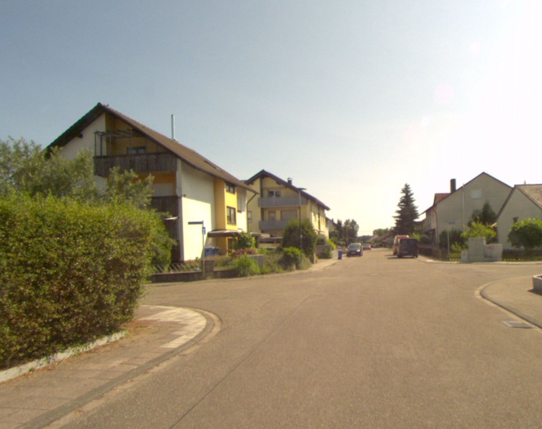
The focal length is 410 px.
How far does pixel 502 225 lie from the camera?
35729 mm

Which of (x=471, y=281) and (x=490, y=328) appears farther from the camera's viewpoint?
(x=471, y=281)

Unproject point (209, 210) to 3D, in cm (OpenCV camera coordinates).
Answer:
(-406, -13, 3074)

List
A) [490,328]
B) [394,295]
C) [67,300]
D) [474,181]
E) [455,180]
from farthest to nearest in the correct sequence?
[455,180] > [474,181] > [394,295] > [490,328] > [67,300]

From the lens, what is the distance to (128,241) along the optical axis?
24.7 feet

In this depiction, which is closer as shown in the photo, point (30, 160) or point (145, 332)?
point (145, 332)

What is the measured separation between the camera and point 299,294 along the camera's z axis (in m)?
13.7

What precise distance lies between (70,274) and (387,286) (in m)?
11.1

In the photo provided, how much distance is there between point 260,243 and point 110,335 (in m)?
29.0

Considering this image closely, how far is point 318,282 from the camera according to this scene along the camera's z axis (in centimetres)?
1754

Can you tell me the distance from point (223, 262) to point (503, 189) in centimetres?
3924

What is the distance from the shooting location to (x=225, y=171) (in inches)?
1560

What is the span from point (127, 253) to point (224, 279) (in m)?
15.0

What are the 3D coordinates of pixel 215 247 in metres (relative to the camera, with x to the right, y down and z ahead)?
(-3.73, 2.55, 31.35)

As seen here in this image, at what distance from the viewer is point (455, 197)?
49.5 meters

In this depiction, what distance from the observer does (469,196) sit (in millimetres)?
49068

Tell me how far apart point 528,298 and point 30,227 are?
10.9 metres

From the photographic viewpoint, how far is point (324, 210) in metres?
59.7

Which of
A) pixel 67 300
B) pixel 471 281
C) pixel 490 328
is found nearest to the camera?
pixel 67 300

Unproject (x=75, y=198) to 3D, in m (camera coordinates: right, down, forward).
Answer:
(-3.70, -0.26, 8.91)

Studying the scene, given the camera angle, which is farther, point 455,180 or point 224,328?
point 455,180

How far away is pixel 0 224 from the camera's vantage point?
5306 millimetres

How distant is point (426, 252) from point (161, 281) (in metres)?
28.2
